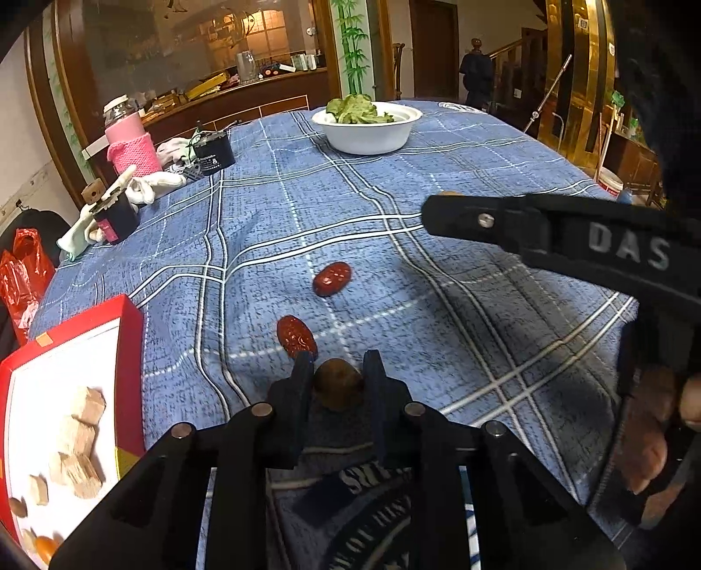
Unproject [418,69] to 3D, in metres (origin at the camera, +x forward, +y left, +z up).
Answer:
(3.203, -1.317, 3.550)

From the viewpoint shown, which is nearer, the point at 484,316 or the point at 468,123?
the point at 484,316

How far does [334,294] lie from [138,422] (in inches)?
6.10

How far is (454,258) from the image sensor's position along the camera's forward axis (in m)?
0.187

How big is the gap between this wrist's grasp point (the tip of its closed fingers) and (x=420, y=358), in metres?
0.047

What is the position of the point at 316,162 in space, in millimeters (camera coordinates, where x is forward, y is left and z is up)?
(321, 27, 161)

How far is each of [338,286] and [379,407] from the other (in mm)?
100

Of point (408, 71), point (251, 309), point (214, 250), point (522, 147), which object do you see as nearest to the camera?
point (251, 309)

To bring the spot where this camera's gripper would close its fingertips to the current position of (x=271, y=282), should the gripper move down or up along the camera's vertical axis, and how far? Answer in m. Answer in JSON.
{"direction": "up", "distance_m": 0.038}

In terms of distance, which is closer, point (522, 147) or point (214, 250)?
point (214, 250)

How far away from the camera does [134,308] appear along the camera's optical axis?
0.168 meters

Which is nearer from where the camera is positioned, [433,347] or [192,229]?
[433,347]

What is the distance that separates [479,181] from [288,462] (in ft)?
1.052

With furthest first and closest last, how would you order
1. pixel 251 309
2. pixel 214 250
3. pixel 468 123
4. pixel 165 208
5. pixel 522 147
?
pixel 468 123 > pixel 522 147 > pixel 165 208 > pixel 214 250 > pixel 251 309

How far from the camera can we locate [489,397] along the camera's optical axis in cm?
11.9

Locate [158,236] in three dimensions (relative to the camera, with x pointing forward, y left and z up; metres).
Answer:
(0.257, 0.205, 0.058)

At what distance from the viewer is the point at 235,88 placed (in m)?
0.800

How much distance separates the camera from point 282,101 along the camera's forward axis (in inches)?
35.38

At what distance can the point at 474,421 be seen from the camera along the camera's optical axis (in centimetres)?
11.3

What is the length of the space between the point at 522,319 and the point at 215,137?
16.62 inches

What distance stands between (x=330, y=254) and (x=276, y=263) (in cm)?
4.0

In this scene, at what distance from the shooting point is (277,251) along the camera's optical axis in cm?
19.9

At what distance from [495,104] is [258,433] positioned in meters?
3.459

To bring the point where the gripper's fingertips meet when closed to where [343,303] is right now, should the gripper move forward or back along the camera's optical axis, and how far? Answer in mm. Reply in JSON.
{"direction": "forward", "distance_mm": 39}

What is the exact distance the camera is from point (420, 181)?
264mm

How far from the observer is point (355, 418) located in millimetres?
123

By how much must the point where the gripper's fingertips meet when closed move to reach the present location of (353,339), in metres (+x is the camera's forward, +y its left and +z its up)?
(0.023, -0.010, 0.005)
